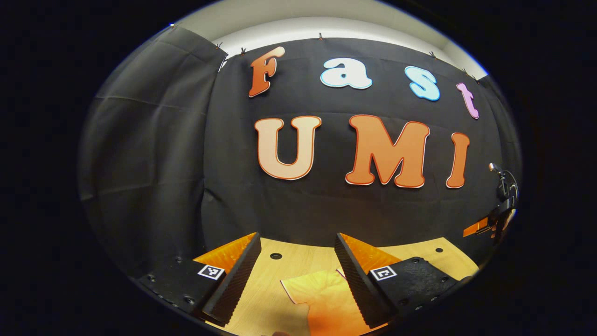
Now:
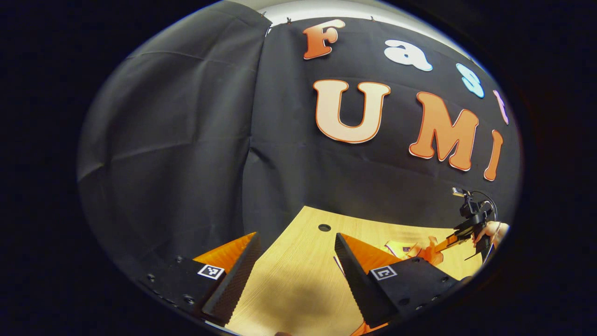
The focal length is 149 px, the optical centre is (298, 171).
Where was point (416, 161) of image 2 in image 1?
[356, 189]
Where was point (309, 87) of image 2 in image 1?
[252, 127]
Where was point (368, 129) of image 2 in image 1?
[302, 164]
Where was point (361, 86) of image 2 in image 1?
[294, 121]
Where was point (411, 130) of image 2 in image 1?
[346, 159]
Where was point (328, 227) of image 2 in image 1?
[280, 256]
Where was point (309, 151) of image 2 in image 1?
[255, 189]
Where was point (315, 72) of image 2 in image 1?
[257, 110]
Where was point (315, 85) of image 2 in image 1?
[256, 125]
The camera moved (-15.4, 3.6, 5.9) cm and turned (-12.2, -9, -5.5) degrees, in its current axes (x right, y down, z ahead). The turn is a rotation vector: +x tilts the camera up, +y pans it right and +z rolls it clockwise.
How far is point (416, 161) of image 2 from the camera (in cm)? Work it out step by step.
Same point in image 1: (356, 189)
Lens distortion: too large to triangulate
Depth by eye ~ 45.8 cm
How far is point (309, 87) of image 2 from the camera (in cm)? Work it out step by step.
Same point in image 1: (252, 127)
Lens distortion: too large to triangulate
Depth by eye ~ 59.9 cm
